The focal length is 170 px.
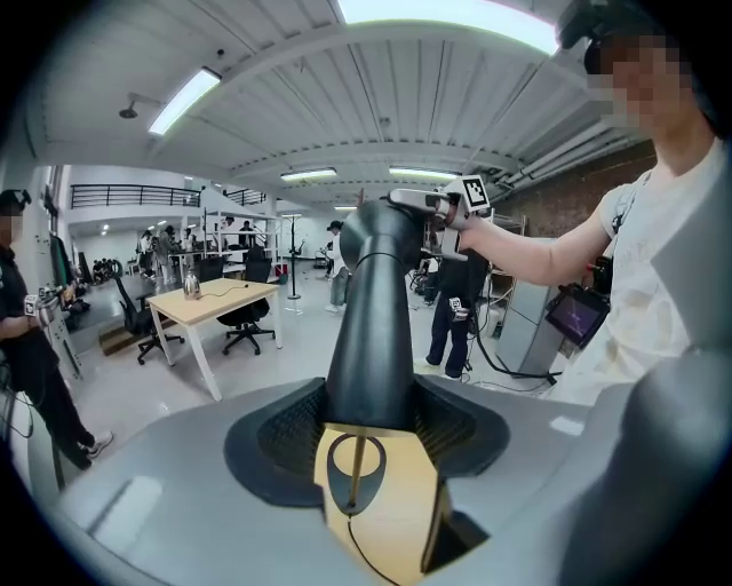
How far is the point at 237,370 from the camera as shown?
1.401 metres

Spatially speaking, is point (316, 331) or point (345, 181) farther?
point (345, 181)

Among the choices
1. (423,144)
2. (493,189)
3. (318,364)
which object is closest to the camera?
(318,364)

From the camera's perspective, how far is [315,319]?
265.6cm

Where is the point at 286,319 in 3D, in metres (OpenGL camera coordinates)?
(-1.205, -0.443, -2.550)

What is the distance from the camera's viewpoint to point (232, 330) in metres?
2.029

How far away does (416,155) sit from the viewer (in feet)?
7.050

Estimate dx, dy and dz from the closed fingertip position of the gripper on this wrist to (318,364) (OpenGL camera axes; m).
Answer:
(-0.477, -0.703, -1.574)

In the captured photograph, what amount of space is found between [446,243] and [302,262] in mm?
5823

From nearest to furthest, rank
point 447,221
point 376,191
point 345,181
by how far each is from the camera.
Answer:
point 447,221
point 345,181
point 376,191

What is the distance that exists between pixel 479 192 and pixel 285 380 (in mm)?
1788

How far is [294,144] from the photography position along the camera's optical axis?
2.241 metres

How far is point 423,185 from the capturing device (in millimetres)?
3818

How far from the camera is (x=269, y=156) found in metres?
2.512

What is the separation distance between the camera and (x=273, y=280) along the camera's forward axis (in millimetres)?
4411

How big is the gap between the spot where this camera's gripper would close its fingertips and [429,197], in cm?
28.1

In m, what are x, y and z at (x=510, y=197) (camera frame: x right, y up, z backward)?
(2.752, 1.769, -2.439)

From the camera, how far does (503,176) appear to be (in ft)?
6.727

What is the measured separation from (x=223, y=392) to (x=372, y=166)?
4.120m

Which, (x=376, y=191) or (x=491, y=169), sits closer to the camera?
(x=491, y=169)

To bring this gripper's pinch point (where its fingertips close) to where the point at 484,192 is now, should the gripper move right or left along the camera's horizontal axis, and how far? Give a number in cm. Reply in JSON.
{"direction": "right", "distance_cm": 21.1}

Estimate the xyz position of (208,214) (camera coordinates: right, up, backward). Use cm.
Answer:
(-325.4, 161.6, -273.3)

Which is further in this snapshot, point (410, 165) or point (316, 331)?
point (410, 165)

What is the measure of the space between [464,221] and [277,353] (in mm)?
2056

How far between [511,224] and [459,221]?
10.566 feet

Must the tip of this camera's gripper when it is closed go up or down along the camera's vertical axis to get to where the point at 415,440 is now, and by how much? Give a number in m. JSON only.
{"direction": "down", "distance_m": 0.366}

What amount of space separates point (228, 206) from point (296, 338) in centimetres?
710.1
